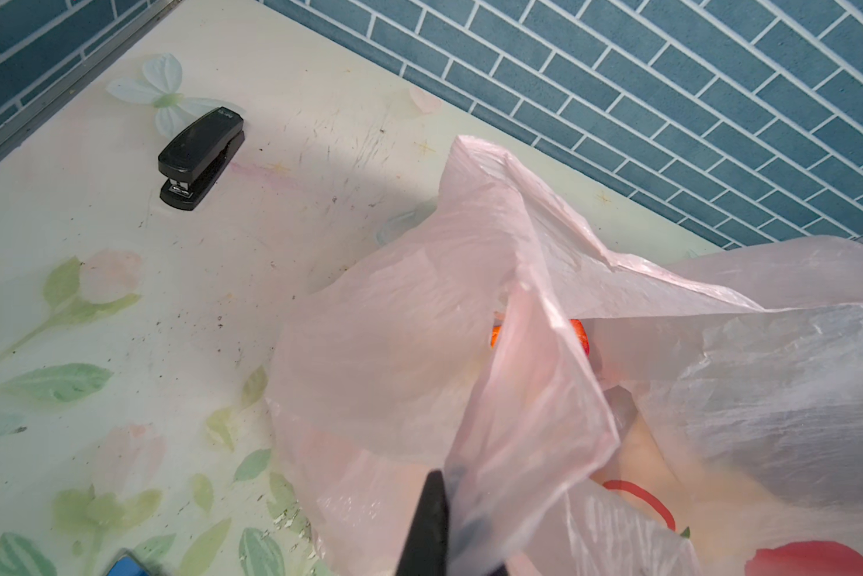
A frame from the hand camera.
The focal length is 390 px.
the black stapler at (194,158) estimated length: 10.3 cm
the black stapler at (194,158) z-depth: 34.4 cm
